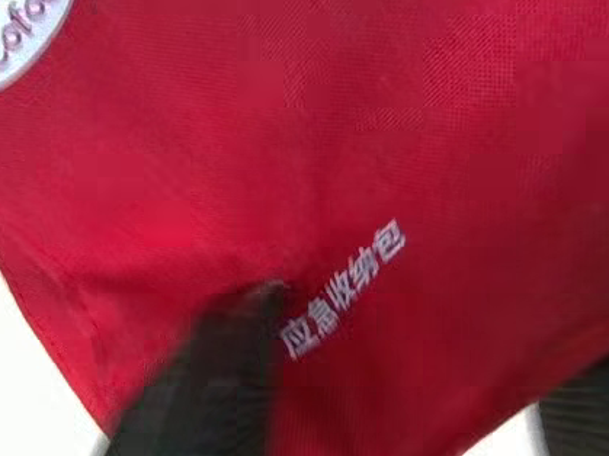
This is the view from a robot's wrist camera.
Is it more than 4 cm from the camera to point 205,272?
yes
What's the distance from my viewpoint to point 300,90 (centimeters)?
9.7 cm
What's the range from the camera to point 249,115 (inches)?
3.9 in
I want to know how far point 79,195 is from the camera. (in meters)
0.114 m
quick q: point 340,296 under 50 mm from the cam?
no
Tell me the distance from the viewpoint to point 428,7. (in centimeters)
8.7 cm
